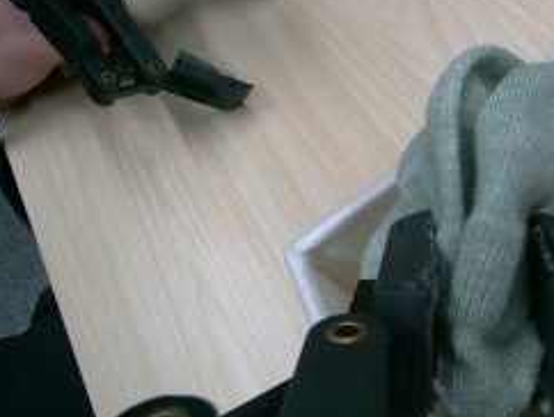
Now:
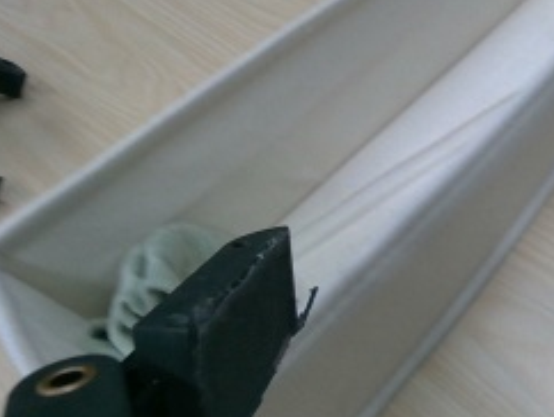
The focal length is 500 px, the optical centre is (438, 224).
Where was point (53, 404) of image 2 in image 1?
on the gripper
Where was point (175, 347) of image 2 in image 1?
on the gripper
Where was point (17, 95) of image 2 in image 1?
out of view
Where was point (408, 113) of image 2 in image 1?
out of view
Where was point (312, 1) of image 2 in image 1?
out of view
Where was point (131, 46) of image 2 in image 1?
out of view
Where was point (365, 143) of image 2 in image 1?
out of view
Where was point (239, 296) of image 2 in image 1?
on the gripper
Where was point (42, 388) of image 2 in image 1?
on the gripper
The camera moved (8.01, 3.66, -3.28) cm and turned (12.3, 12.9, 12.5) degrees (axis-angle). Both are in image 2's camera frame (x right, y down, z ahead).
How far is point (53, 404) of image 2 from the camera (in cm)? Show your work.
Match in image 1: it moves with the camera, so can't triangulate
Depth by eye ≈ 5.6 cm
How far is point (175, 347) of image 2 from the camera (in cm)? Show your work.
Match in image 1: it moves with the camera, so can't triangulate
Depth by eye ≈ 6.4 cm
